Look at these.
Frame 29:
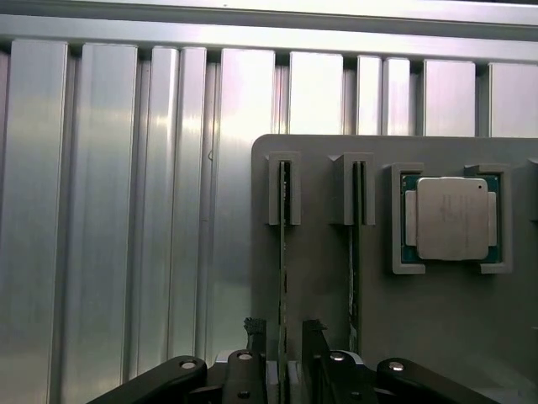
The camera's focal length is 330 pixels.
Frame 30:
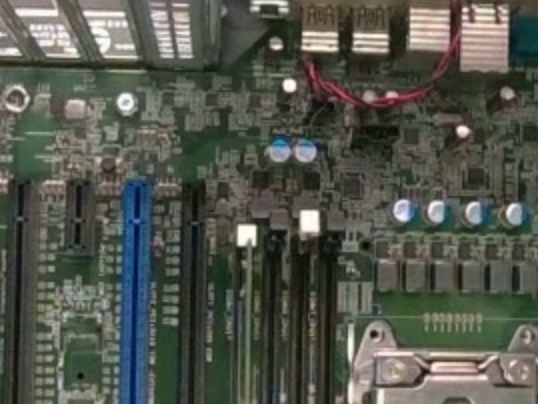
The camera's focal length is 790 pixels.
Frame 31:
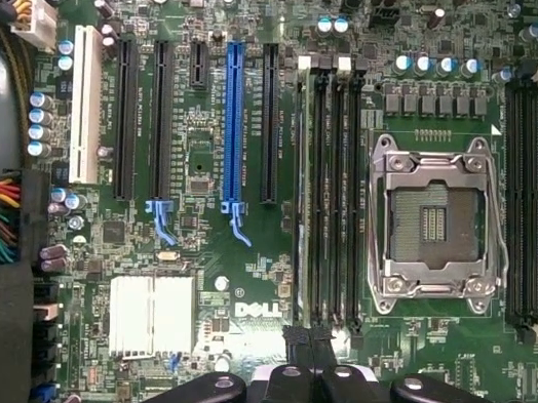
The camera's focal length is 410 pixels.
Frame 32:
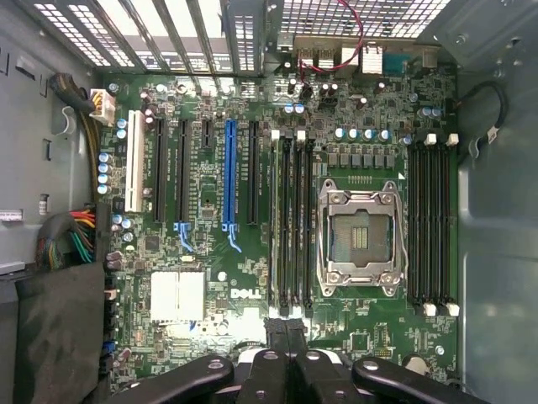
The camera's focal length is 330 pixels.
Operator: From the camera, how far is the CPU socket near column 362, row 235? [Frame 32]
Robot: ~29.6 cm.
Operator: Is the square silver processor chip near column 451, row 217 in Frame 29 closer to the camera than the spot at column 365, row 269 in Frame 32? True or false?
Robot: True.
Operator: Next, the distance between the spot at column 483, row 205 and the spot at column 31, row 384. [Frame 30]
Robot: ~17.7 cm.
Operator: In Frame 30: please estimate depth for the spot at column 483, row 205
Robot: ~29.3 cm.
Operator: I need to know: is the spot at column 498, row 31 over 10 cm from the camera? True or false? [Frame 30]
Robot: True.
